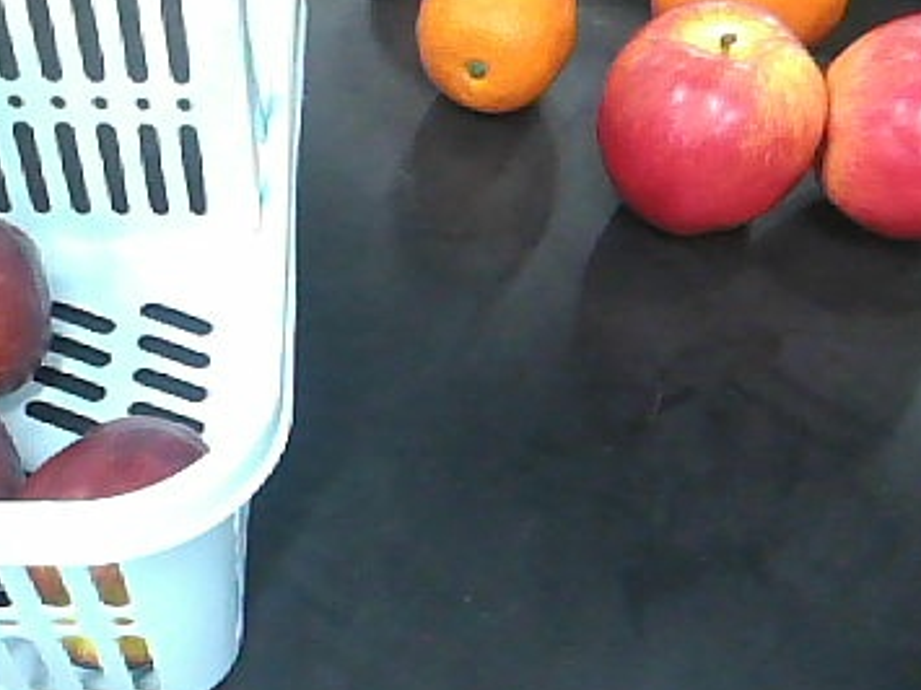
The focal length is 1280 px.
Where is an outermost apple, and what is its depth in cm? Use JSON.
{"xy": [714, 94], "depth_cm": 52.8}
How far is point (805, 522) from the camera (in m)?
0.50
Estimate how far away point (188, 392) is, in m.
0.53
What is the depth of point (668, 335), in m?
0.56
